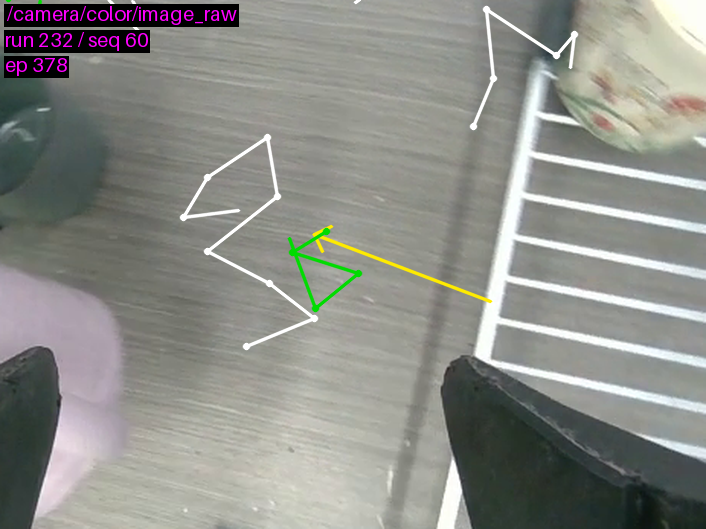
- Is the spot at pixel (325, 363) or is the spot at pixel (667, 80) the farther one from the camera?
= spot at pixel (325, 363)
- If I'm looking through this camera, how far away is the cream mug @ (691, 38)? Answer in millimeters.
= 280
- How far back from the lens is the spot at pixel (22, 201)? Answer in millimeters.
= 358
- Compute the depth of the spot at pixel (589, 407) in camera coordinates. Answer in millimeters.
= 412
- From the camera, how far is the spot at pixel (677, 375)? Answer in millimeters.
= 415
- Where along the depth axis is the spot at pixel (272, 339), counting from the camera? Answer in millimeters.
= 415
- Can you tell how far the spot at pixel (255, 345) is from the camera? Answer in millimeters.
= 414
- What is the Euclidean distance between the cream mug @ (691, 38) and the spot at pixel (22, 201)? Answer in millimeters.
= 334
